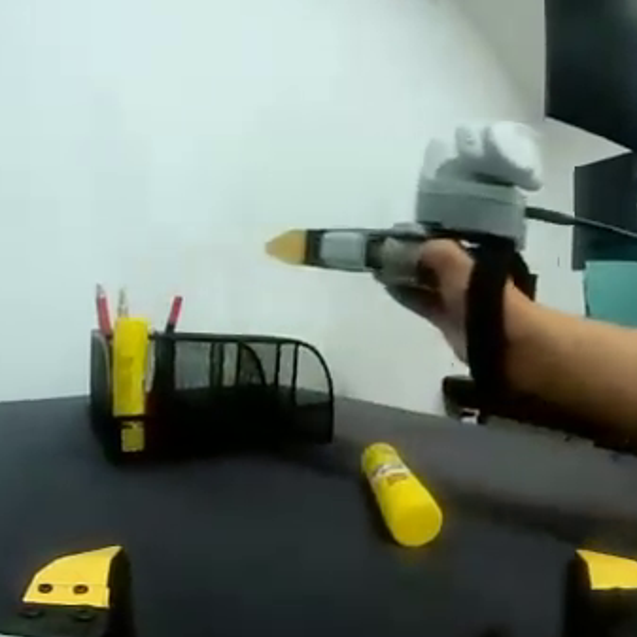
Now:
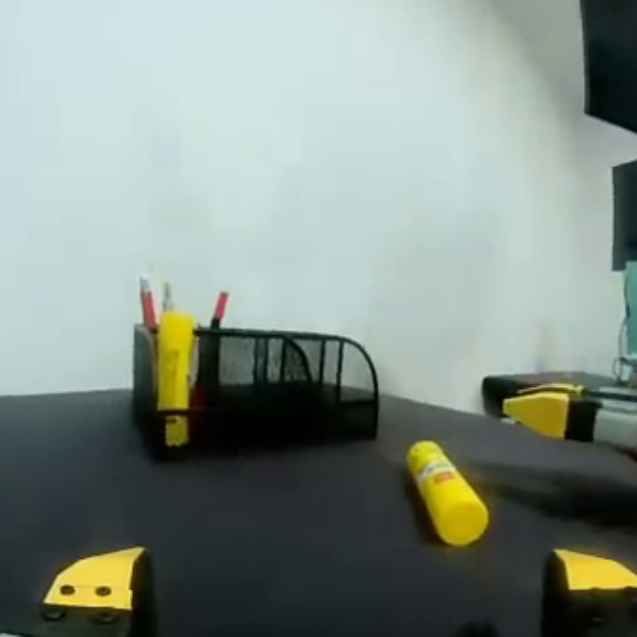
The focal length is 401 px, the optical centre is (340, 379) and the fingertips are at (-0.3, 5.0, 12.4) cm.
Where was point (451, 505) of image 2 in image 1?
[405, 506]
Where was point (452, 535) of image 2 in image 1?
[406, 536]
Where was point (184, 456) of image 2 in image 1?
[141, 462]
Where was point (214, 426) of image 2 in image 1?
[170, 431]
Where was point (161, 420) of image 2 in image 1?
[117, 426]
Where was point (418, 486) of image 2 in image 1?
[372, 488]
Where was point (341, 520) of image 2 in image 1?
[296, 523]
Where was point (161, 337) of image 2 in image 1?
[116, 343]
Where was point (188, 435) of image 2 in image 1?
[144, 441]
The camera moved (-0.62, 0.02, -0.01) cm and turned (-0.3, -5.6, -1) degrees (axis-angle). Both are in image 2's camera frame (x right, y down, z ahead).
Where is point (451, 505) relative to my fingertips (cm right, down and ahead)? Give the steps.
In image 1: (405, 506)
Lens distortion: small
Corrected for the turn = (405, 506) rotated by (0.3, 5.6, 1) degrees = (444, 508)
Disparity in x = 444 - 451 = -7 px, too small to triangulate
Depth by eye ~ 19.8 cm
Right of the camera ~ 5.8 cm
Down from the camera ~ 6.6 cm
Offset = (right, down, depth) - fingertips = (5.8, 6.6, 19.8) - (-0.3, 5.0, 12.4) = (6.1, 1.6, 7.4) cm
Between the fingers? no
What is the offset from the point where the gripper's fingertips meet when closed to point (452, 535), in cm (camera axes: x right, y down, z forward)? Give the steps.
In image 1: (406, 536)
Lens distortion: too large to triangulate
Depth by eye ~ 19.8 cm
Right of the camera ~ 6.0 cm
Down from the camera ~ 8.4 cm
Offset = (right, down, depth) - fingertips = (6.0, 8.4, 19.8) - (-0.3, 5.0, 12.4) = (6.3, 3.4, 7.4) cm
Between the fingers? no
